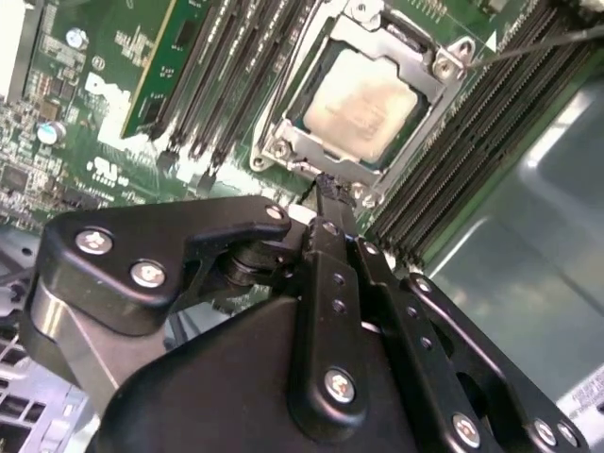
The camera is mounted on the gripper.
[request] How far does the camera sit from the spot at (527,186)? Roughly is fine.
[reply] 19 cm.
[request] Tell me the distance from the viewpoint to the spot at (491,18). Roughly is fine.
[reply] 16 cm.
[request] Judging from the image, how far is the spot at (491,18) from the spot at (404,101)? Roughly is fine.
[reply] 5 cm.
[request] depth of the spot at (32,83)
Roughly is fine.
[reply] 16 cm.
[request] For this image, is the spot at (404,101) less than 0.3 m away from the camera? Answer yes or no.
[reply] Yes.
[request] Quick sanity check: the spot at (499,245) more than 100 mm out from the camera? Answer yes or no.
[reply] Yes.
